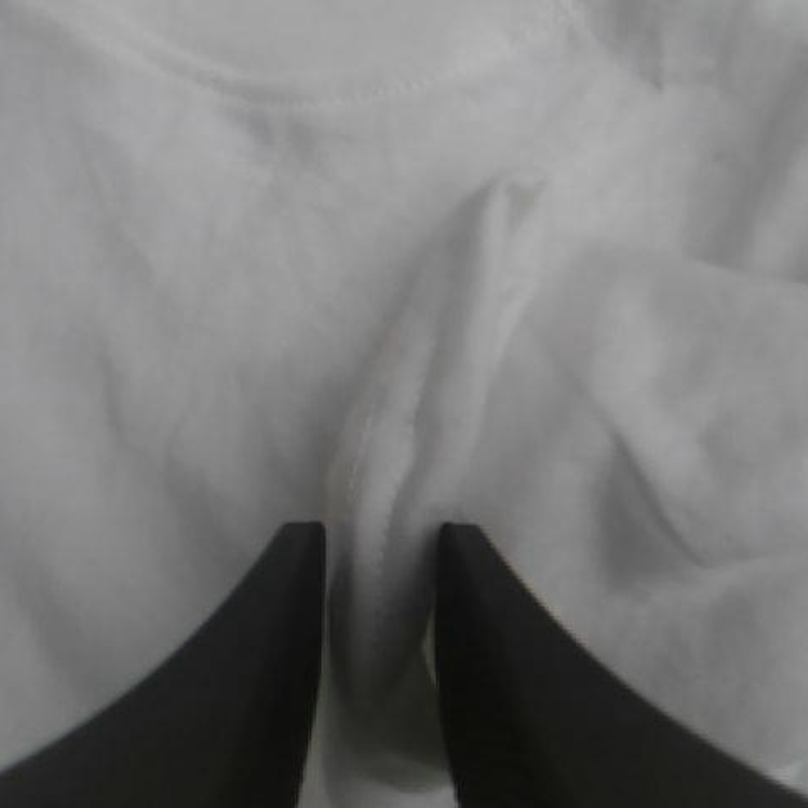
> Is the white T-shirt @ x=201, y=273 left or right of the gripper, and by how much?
left 0.033 m
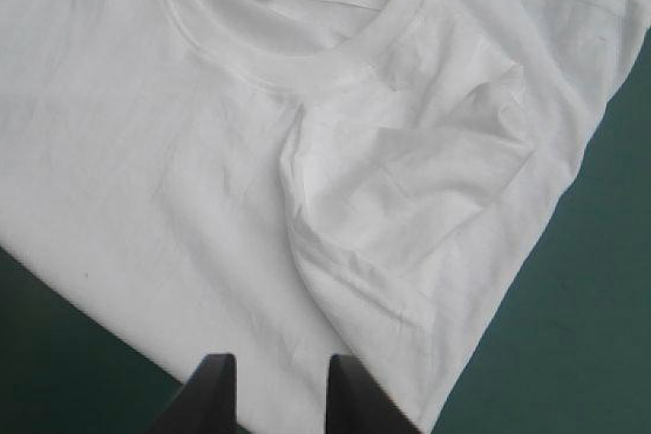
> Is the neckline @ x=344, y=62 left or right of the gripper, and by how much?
right 0.040 m
